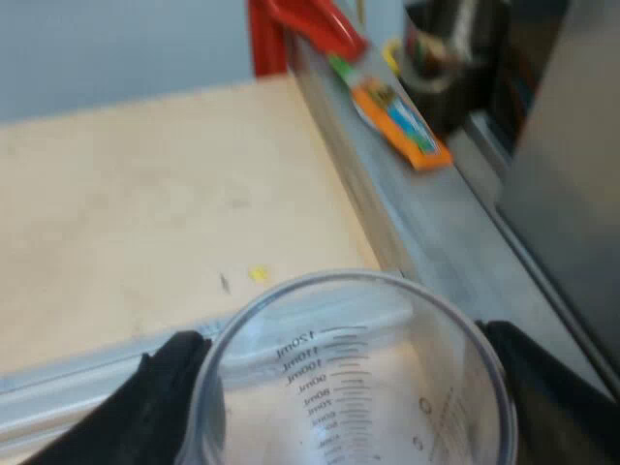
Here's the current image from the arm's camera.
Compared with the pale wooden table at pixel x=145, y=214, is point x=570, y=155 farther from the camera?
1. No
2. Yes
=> 1
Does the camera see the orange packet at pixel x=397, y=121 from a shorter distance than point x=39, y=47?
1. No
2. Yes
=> 2
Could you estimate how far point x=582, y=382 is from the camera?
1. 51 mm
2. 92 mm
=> 2
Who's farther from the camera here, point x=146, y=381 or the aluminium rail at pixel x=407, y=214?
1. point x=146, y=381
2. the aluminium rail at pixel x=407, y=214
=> 2
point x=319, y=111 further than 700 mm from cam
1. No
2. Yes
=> 1
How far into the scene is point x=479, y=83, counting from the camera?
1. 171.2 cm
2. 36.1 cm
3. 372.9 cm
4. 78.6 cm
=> 2
